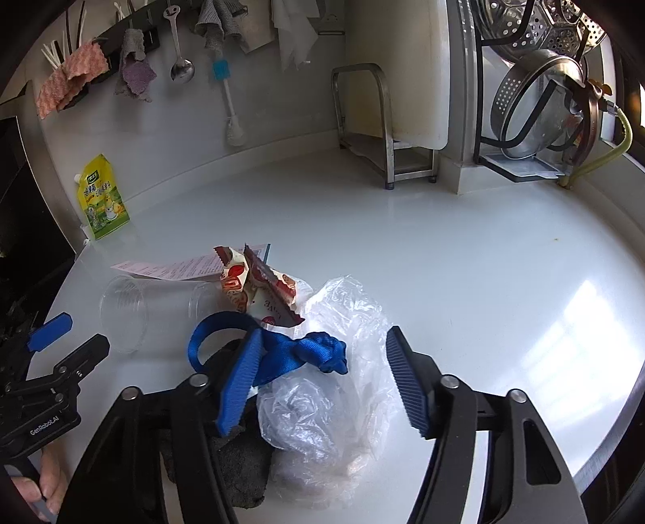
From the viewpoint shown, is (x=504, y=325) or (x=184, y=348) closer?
(x=504, y=325)

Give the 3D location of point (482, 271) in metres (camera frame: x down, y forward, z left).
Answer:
(-0.004, 0.190, -0.142)

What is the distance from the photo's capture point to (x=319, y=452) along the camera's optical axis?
0.273 feet

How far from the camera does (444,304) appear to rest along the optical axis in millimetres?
174

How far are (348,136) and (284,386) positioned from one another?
0.45 meters

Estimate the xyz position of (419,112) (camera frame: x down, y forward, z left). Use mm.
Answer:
(-158, 190, -93)

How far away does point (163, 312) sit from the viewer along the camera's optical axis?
20.9cm

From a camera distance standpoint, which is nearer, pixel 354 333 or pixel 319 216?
pixel 354 333

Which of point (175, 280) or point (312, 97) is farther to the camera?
point (312, 97)

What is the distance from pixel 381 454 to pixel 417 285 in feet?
0.43

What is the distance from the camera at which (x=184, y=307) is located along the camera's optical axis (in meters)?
0.21

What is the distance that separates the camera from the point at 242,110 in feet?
1.22

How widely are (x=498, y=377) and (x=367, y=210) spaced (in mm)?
219

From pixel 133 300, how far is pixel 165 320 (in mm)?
80

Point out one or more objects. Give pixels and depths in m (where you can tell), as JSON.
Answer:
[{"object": "crumpled clear plastic bag", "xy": [331, 395]}, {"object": "knotted blue strap", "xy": [306, 355], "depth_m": 0.103}, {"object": "metal stand", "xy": [383, 133], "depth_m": 0.255}, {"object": "dark grey sponge", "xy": [242, 464], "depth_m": 0.090}]

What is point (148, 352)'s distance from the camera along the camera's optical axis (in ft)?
0.58

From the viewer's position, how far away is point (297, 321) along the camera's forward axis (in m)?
0.12

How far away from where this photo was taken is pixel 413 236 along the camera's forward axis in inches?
9.25
